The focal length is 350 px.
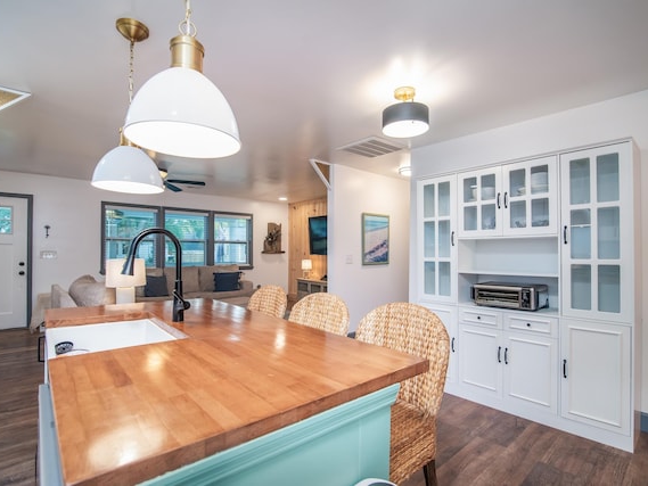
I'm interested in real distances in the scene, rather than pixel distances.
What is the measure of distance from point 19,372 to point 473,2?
16.3 feet

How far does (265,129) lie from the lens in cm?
329

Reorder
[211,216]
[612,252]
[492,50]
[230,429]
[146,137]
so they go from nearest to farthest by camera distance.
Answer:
[230,429], [146,137], [492,50], [612,252], [211,216]

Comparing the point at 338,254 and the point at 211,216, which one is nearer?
the point at 338,254

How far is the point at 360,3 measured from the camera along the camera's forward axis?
5.25ft

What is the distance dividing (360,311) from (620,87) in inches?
135

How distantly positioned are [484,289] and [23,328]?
6587 millimetres

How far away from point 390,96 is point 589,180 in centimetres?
155

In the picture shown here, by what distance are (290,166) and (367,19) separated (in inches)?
122

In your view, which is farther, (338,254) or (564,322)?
(338,254)

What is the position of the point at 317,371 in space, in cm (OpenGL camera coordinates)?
(-2, -39, -105)

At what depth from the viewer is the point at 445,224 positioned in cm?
328

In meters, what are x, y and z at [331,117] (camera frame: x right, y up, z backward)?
(0.07, 1.06, -2.96)

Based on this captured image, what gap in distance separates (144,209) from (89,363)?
20.3ft

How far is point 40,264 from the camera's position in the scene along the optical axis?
560 cm

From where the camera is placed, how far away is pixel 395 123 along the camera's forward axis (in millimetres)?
2332

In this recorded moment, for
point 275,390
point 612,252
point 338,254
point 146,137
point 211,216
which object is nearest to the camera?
point 275,390

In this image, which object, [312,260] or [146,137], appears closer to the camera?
[146,137]

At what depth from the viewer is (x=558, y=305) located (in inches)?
100

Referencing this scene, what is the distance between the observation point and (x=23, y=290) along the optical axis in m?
5.49

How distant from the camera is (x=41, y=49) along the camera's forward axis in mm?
2034

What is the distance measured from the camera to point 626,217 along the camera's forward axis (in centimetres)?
224

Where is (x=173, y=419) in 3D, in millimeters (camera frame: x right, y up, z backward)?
(-317, -373, -743)
